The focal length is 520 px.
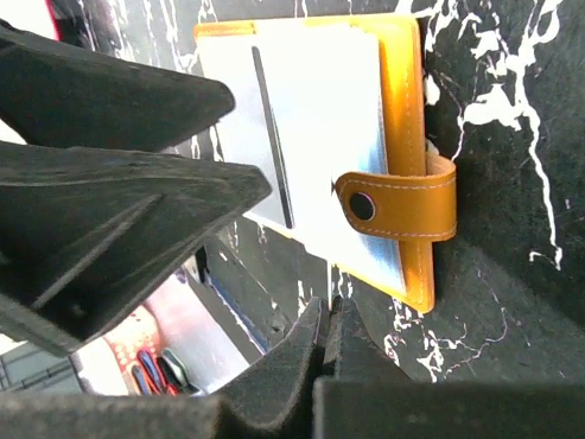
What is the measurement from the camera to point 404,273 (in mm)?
184

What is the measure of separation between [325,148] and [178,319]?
1.671 ft

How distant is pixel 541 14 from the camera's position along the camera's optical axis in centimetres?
11.5

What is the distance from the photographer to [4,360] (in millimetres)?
2701

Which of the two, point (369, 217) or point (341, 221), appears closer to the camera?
point (369, 217)

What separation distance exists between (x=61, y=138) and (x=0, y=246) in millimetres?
69

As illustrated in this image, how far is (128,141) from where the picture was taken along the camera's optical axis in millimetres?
221

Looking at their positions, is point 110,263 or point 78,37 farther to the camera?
point 78,37

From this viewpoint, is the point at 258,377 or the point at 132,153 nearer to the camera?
the point at 258,377

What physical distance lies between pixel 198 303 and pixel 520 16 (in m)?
0.456

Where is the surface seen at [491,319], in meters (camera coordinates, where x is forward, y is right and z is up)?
(0.164, 0.067, -0.034)

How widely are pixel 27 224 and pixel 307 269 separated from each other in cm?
14.8

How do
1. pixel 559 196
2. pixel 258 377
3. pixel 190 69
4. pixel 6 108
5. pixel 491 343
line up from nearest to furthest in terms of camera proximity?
pixel 258 377
pixel 559 196
pixel 491 343
pixel 6 108
pixel 190 69

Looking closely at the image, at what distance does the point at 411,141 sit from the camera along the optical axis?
0.519ft

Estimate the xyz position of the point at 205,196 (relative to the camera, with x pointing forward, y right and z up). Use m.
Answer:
(0.169, -0.027, 0.007)

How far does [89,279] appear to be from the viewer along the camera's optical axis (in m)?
0.174

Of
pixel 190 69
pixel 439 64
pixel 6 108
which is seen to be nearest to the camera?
pixel 439 64

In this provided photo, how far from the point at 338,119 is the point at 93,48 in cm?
40.0

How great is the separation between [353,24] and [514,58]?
5.9 centimetres

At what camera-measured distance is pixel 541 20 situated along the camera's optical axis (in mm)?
116

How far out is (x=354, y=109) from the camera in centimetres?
17.5

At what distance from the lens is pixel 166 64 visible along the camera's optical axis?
1.143 feet

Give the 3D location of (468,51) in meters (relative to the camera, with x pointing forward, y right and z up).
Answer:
(0.137, 0.048, 0.046)
